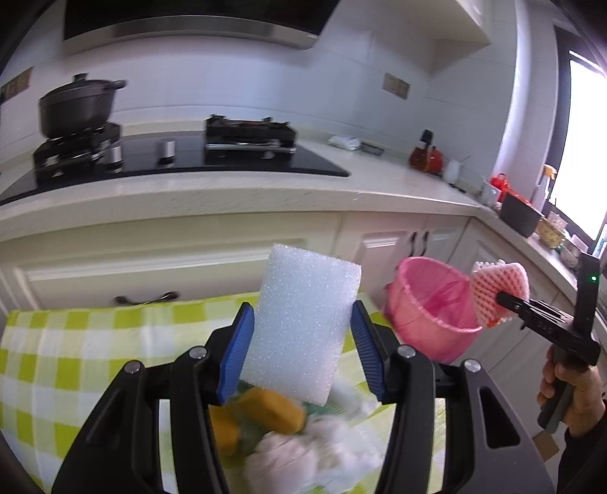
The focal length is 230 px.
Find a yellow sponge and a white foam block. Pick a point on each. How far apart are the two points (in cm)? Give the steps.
Yellow sponge: at (268, 409), depth ≈ 19.5 cm
White foam block: at (308, 290), depth ≈ 11.7 cm
Offset in the image plane ≈ 14.4 cm
Depth offset = 19.5 - 11.7 = 7.8 cm
Straight-line distance = √(offset in the image plane² + depth offset²) = √(14.4² + 7.8²) = 16.4 cm
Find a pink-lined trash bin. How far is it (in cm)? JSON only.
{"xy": [447, 331], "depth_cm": 32.9}
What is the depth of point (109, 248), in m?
0.270
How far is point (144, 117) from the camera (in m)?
0.573
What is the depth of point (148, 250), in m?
0.308
